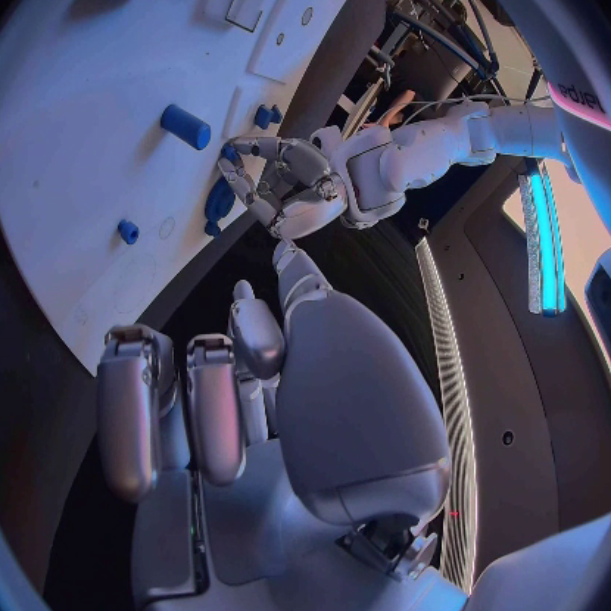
<question>Please report the distance between the lens and the surface at 379,258. Tell me briefly.</question>
<answer>The surface at 379,258 sits about 207.2 cm away.</answer>
<question>How far is the surface at 127,293 from me, looking through this camera? Tell me briefly.</question>
<answer>Roughly 16.1 cm from the viewpoint.</answer>
<question>Looking at this photo, what's the depth of the surface at 153,181? Tell me briefly.</question>
<answer>Estimated at 12.5 cm.</answer>
<question>Depth to the surface at 181,189, please. Tell me briefly.</question>
<answer>17.3 cm.</answer>
<question>In three-dimensional space, how far apart are the surface at 432,296 and the surface at 181,189? Tell me briefly.</question>
<answer>Best guess: 300.1 cm.</answer>
<question>Depth-wise, the surface at 248,195 or the surface at 432,296: which comes first? Tell me briefly.</question>
<answer>The surface at 248,195, by the look of it.</answer>
<question>Can you measure the surface at 165,243 to the surface at 379,258? Tell me briefly.</question>
<answer>Around 214.2 cm, point to point.</answer>
